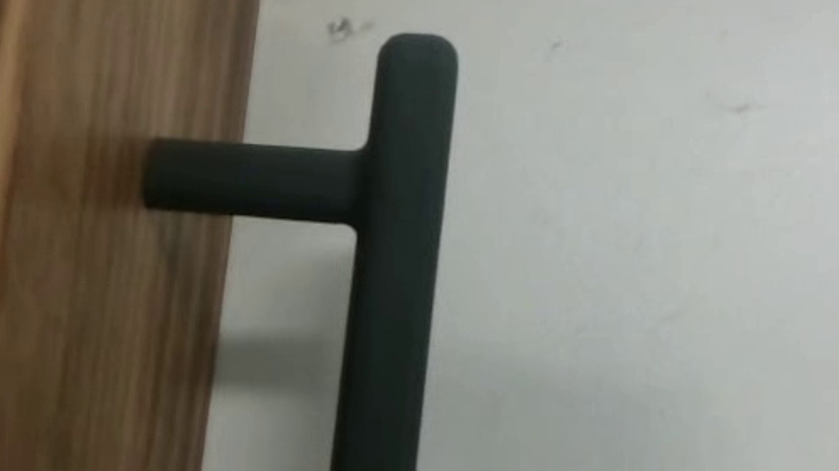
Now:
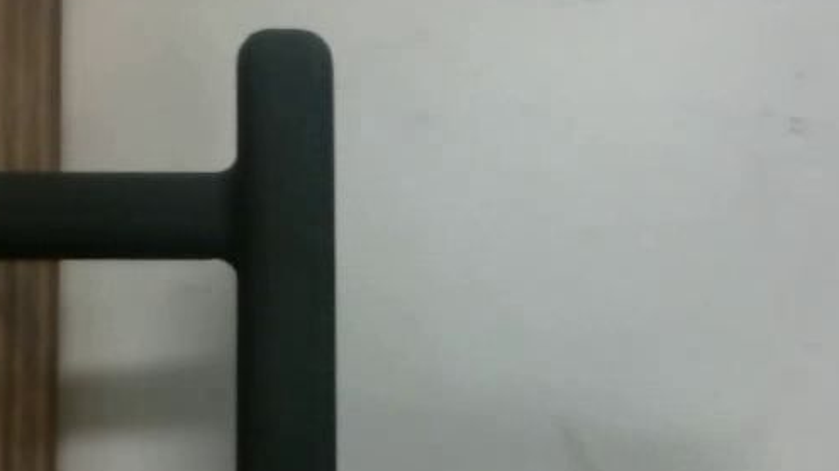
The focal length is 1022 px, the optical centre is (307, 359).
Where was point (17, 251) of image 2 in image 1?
moved
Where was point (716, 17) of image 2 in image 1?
out of view
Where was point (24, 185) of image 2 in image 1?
moved
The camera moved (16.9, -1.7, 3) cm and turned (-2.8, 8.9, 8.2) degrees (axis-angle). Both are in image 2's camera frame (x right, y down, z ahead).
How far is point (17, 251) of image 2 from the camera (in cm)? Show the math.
Same point in image 1: it moved, so can't triangulate
Depth by eye ≈ 14.6 cm
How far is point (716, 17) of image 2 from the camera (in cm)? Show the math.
Same point in image 1: out of view, so can't triangulate
Depth by eye ≈ 21.5 cm
